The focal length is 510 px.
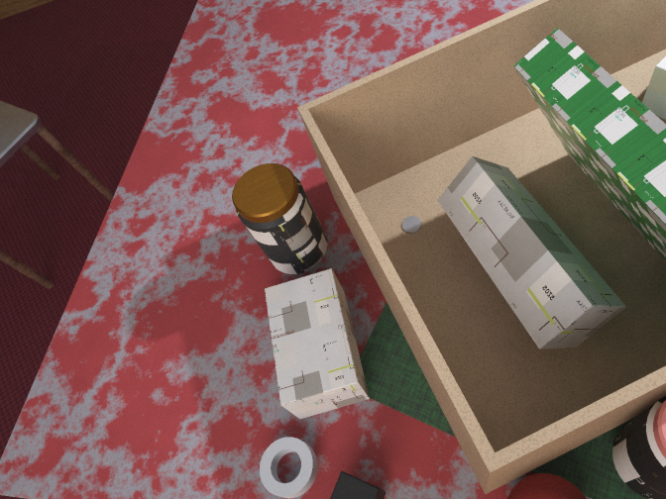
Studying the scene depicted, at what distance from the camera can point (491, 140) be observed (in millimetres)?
676

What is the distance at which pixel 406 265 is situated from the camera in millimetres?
611

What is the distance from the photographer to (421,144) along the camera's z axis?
65.4 centimetres

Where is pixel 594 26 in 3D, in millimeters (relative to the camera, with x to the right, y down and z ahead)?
(320, -274, 599)

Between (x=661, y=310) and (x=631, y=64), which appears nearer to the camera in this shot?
(x=661, y=310)

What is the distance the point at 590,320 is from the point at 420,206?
0.856 feet

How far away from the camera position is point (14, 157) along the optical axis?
2.330m

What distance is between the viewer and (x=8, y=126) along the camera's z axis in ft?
5.446

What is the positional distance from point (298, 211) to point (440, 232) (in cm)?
18.5

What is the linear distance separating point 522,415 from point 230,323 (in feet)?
1.157

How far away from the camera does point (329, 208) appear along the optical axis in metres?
0.686

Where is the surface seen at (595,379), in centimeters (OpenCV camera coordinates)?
(26.5, 13.2, 49.5)

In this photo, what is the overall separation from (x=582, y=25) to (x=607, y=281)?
31.0 centimetres

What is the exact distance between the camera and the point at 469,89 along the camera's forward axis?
0.608 meters

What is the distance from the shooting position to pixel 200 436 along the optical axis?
57.1cm

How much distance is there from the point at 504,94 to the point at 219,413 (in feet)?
1.710

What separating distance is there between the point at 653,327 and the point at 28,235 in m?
2.180

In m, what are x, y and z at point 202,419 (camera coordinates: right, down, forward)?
(-0.145, 0.191, 0.580)

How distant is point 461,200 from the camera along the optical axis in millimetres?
561
